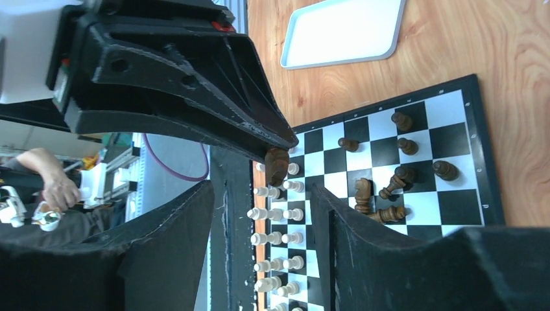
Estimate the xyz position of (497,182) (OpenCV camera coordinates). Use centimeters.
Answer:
(19.4, 2.4, 23.7)

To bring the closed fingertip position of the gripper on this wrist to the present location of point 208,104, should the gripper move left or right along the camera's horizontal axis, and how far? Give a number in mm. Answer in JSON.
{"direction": "left", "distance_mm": 29}

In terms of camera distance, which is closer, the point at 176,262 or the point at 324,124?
the point at 176,262

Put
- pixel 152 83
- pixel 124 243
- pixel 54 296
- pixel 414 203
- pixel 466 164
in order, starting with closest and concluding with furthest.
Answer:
pixel 54 296, pixel 124 243, pixel 152 83, pixel 466 164, pixel 414 203

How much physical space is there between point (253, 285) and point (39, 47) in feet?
1.357

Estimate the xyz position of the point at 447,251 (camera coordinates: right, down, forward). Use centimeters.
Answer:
(2.2, 1.3, 3.5)

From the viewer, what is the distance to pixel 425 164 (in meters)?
0.278

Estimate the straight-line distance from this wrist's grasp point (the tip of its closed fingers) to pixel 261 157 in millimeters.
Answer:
42

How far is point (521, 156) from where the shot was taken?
0.240 m

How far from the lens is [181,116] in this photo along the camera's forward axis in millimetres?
163

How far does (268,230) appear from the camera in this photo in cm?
41.2

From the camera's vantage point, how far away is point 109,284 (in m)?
0.055

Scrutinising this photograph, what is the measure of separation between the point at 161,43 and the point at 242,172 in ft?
1.240

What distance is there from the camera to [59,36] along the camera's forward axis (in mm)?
120

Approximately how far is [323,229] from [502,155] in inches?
9.56

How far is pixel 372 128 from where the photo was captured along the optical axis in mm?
325

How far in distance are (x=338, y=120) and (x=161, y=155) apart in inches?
21.78

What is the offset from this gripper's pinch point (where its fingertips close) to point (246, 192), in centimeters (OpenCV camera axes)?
(-3.8, 5.0, 33.7)

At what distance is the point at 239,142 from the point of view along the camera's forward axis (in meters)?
0.180

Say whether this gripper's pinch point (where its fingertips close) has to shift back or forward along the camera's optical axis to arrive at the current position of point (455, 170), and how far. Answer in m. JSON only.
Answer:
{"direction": "forward", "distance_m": 0.104}

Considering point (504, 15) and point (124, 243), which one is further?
point (504, 15)

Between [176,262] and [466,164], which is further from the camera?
[466,164]

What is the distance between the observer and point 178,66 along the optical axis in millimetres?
131

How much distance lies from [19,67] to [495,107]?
34.9 centimetres

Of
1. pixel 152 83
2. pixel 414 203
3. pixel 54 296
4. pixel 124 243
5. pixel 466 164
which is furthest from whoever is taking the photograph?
pixel 414 203

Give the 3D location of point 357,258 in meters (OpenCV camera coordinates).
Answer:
(0.019, 0.023, 0.062)
